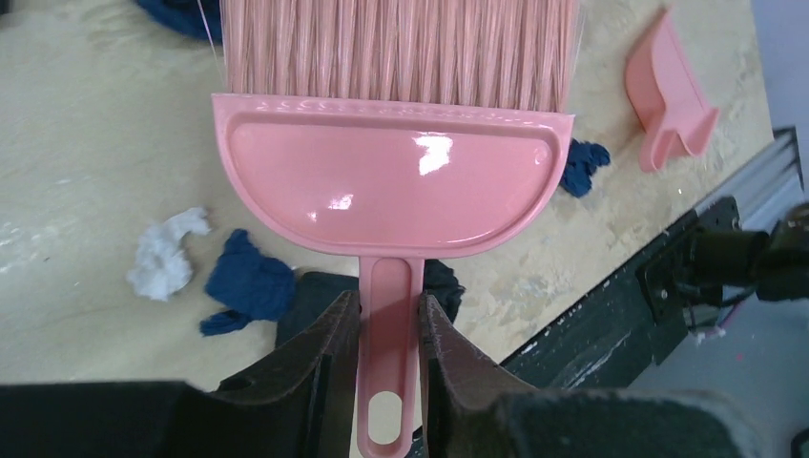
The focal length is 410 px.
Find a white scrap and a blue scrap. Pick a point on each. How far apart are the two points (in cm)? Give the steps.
White scrap: at (158, 277), depth ≈ 21.9 cm
Blue scrap: at (251, 281), depth ≈ 23.3 cm
Offset across the image ≈ 4.5 cm
Depth offset = 23.3 − 21.9 = 1.4 cm
Straight-line distance = √(offset across the image² + depth offset²) = √(4.5² + 1.4²) = 4.7 cm
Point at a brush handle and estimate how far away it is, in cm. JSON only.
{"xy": [391, 277], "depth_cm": 14.8}
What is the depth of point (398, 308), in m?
0.147
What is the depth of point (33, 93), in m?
0.201
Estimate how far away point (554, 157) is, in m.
0.139
